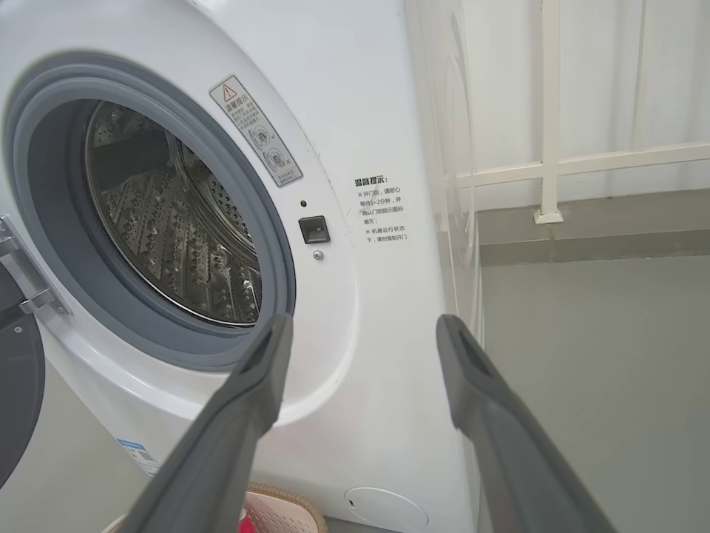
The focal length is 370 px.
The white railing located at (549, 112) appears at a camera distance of 0.838 meters.
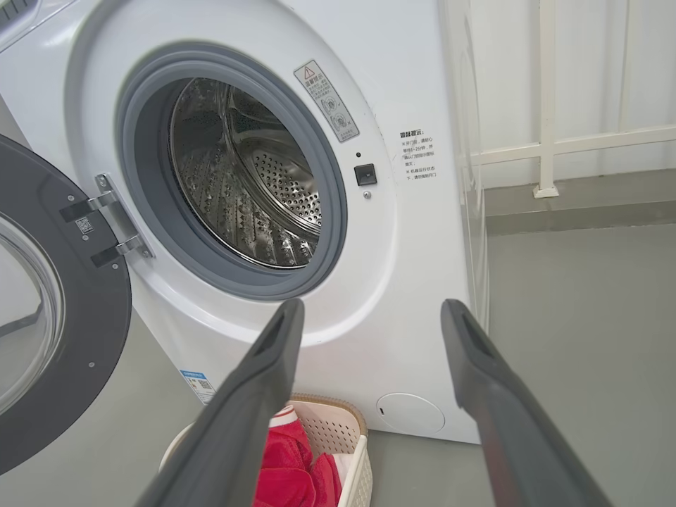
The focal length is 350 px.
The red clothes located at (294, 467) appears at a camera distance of 0.469 meters.
